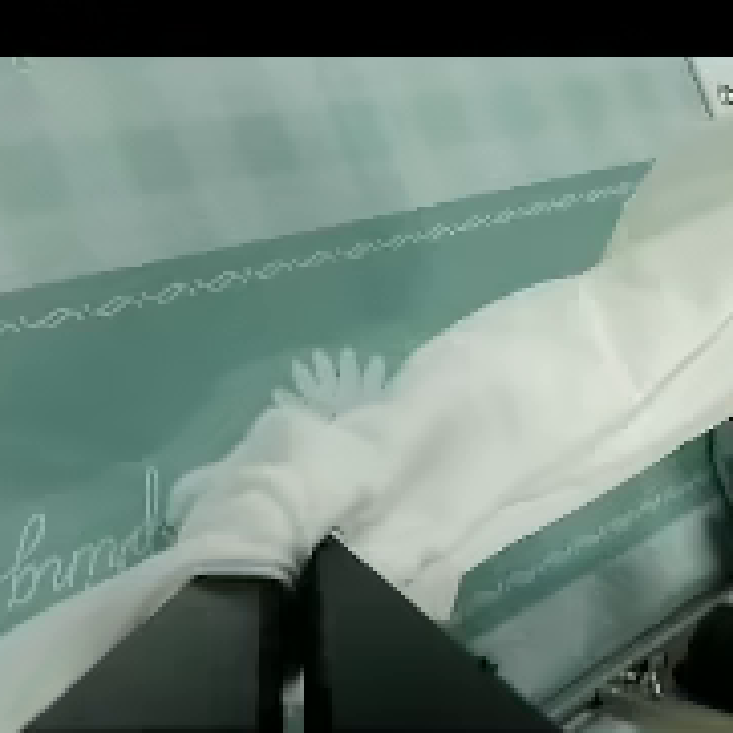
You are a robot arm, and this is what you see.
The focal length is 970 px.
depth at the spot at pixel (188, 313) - 53.0 centimeters.
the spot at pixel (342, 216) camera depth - 61.8 centimeters.
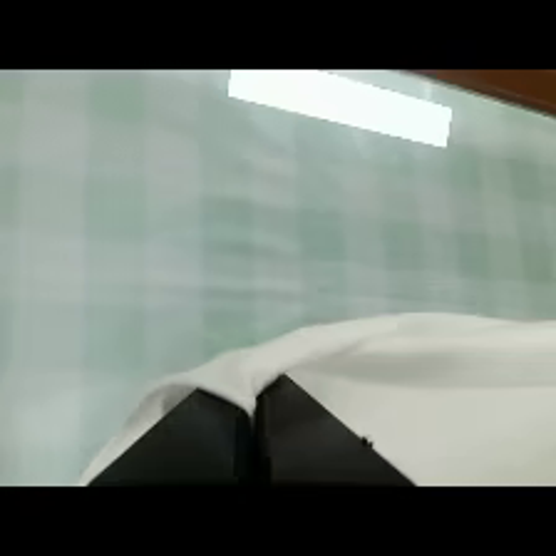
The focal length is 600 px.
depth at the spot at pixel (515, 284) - 53.8 centimeters.
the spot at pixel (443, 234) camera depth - 51.3 centimeters.
